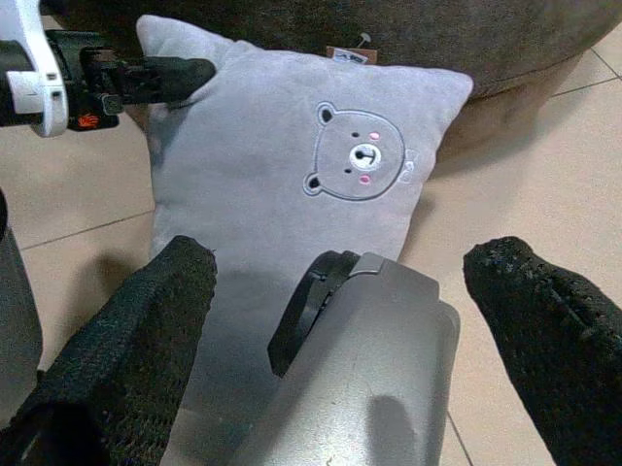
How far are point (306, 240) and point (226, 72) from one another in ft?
0.445

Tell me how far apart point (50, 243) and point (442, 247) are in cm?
57.4

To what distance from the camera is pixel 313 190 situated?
292 mm

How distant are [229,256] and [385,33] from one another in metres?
0.217

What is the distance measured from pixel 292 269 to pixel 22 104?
0.200 meters

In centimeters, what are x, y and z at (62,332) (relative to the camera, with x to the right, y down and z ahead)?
(-32.6, 13.4, 52.1)

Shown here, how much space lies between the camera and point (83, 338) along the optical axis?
0.210 ft

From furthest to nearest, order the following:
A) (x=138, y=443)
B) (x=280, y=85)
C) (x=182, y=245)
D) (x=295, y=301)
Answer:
(x=280, y=85), (x=295, y=301), (x=182, y=245), (x=138, y=443)

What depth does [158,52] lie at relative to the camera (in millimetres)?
289

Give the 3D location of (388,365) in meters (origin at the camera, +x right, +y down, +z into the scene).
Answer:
(0.029, 0.049, 0.144)

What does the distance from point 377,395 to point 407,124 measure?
0.210 m

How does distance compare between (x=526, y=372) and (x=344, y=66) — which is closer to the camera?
(x=526, y=372)

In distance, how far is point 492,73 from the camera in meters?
0.380

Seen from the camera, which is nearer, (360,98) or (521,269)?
(521,269)

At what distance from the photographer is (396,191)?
0.306 metres

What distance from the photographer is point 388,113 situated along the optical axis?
28.3 cm

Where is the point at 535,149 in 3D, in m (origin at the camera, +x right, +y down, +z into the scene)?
(0.372, -0.134, 0.642)

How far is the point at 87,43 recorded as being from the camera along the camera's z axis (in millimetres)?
236

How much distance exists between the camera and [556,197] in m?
0.606

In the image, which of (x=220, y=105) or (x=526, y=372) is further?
(x=220, y=105)

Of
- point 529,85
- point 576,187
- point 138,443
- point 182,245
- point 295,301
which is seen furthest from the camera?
point 576,187

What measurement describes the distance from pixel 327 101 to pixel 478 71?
0.184m

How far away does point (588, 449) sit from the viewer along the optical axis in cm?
6.6
